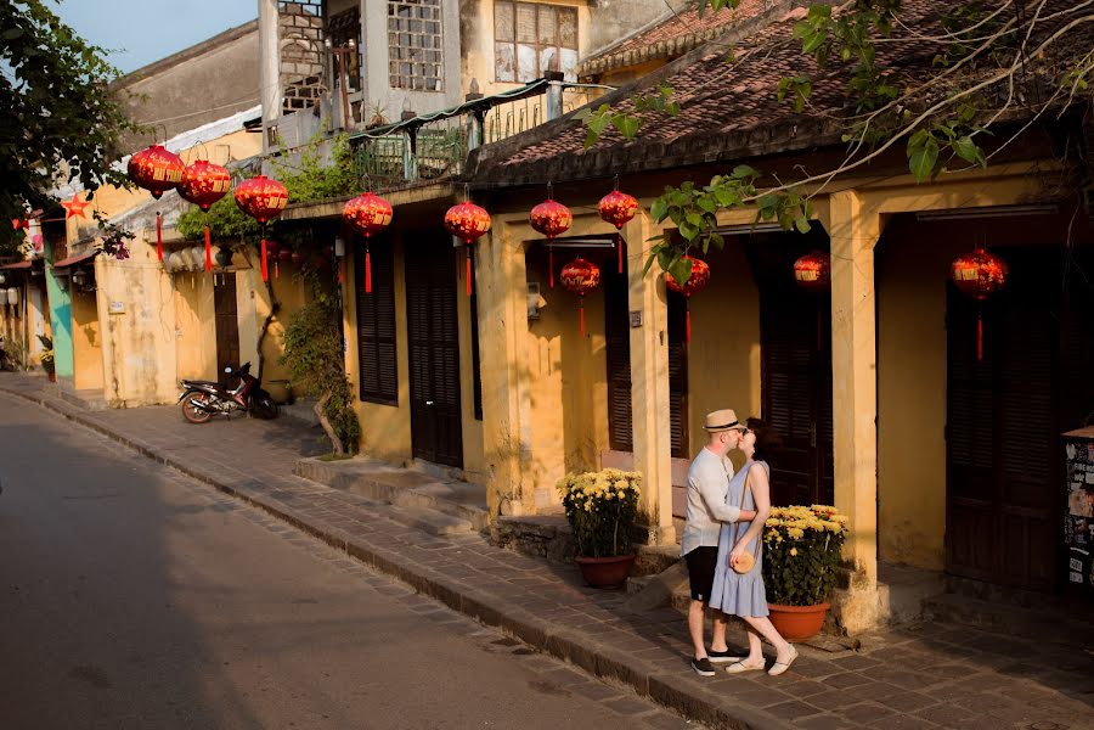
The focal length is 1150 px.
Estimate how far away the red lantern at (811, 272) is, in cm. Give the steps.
Opposite edges: (792, 270), (830, 270)
True span ≈ 29.9 cm
Span in pixels = 830 - 792 = 38 px
Depth = focal length · true span / span in pixels = 1150 · 29.9 / 38 = 904.9 cm
